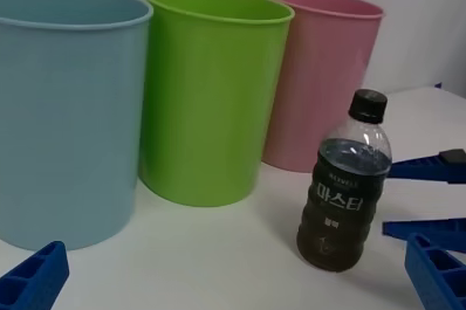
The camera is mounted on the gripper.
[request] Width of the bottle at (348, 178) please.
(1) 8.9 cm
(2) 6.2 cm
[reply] (2)
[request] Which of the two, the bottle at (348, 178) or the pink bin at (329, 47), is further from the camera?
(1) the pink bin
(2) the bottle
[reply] (1)
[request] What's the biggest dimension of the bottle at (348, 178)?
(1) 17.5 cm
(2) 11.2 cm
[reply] (1)
